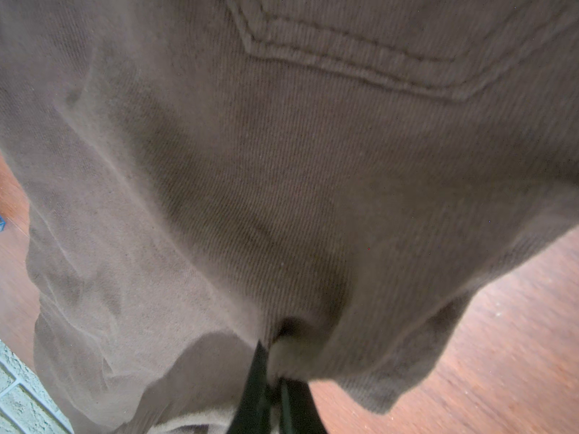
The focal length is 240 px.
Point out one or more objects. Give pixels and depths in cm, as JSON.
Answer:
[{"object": "trousers", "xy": [280, 188], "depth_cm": 9.6}]

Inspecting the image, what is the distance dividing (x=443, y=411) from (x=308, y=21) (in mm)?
168

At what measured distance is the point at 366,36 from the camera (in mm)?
71

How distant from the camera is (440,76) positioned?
0.07m

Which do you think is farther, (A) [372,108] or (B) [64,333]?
(B) [64,333]

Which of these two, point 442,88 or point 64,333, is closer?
point 442,88

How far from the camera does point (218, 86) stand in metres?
0.09

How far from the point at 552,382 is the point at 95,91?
0.728 feet

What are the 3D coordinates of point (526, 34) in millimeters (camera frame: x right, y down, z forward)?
(59, -42, 62)

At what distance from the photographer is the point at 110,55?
0.10 meters

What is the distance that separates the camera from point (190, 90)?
9.4 cm

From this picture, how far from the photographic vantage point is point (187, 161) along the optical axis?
105 millimetres

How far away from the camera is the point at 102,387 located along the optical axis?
28.1 centimetres

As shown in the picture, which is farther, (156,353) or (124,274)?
(156,353)

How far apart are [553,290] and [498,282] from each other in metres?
0.01

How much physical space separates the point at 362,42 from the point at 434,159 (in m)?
0.04

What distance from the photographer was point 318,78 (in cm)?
7.8

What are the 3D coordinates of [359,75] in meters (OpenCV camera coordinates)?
(0.021, -0.040, 0.074)
